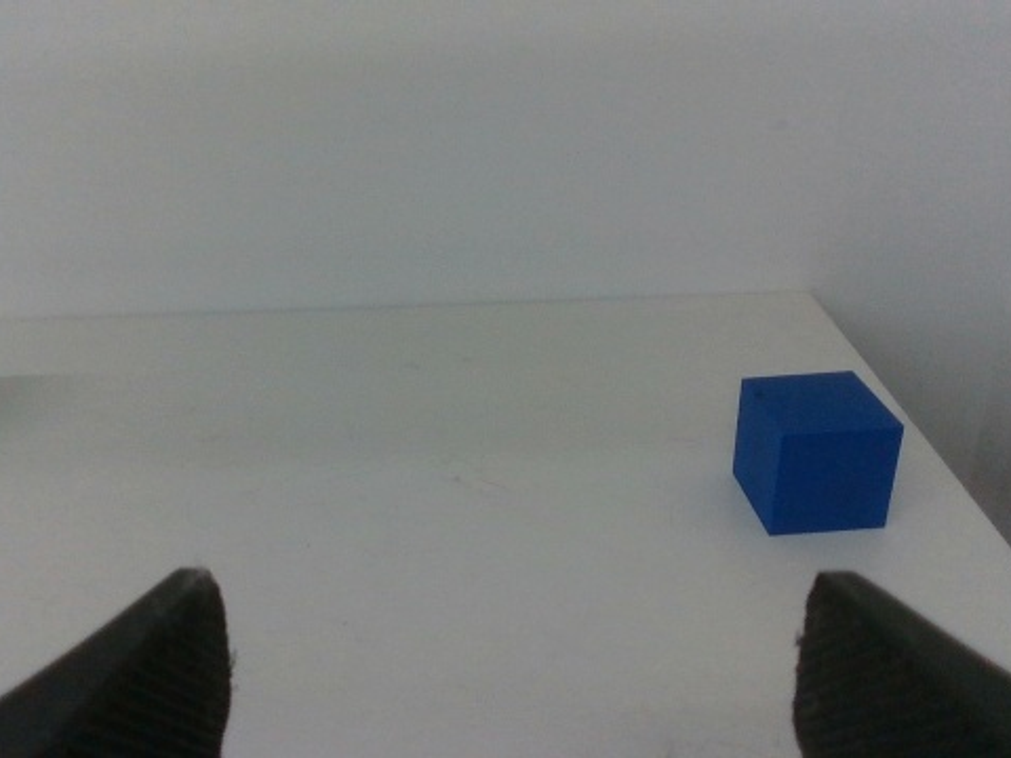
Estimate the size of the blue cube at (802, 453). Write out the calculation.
Real size ~ 6.9 cm
Edges: (735, 458), (899, 447)
Size in the image = sqrt((899 - 735)**2 + (458 - 447)**2) = 164 px
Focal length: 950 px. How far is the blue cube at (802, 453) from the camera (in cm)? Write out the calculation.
Distance = focal length * real size / size in the image = 950 * 6.9 / 164 = 40.0 cm
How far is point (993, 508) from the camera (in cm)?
68.3
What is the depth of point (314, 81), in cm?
59.2
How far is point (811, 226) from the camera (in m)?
0.629
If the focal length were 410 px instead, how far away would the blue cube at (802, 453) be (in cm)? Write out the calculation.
Distance = focal length * real size / size in the image = 410 * 6.9 / 164 = 17.2 cm
